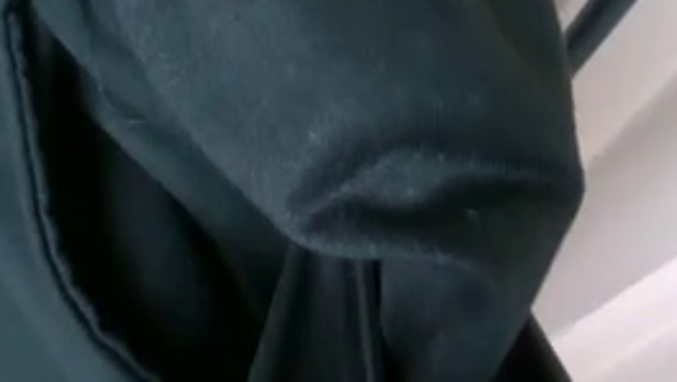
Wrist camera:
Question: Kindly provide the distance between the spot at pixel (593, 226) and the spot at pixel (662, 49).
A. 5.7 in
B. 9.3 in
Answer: B

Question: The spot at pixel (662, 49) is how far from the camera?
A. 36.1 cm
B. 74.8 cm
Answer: B

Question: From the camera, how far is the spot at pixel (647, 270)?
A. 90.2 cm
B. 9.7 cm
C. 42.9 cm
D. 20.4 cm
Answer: A

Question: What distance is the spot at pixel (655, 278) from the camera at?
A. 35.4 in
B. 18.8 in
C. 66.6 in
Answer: A

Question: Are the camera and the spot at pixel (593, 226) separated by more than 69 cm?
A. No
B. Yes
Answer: B

